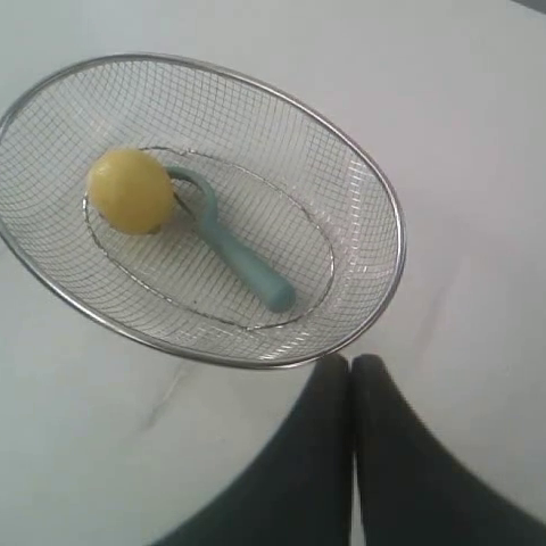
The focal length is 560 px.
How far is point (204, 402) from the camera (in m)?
0.403
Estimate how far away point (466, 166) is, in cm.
51.6
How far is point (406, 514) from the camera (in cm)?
6.5
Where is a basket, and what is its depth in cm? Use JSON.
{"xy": [365, 192], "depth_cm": 43.3}
